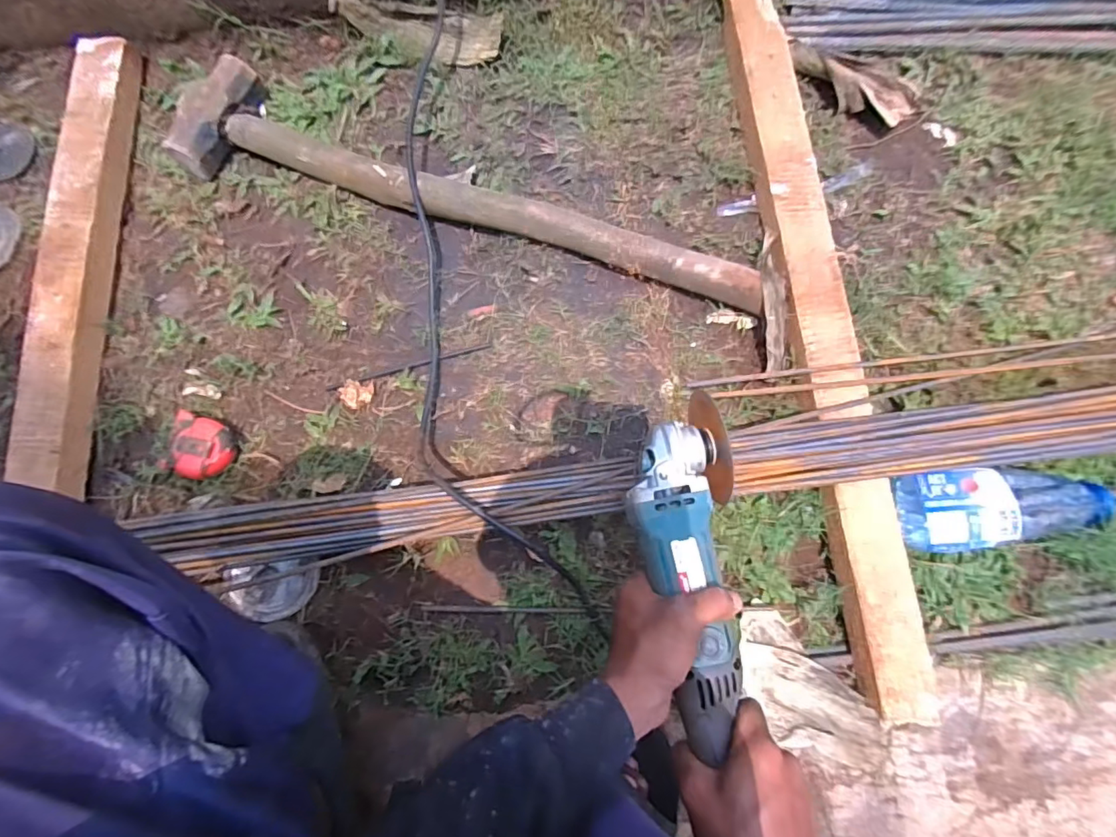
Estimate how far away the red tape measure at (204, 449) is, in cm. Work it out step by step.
Endpoints: (197, 413), (197, 480)
True size ~ 6.9 cm
Apparent size = 480 - 413 = 67 px
Focal length ~ 510 px
Depth = focal length * true size / apparent size = 510 * 6.9 / 67 = 52.5 cm
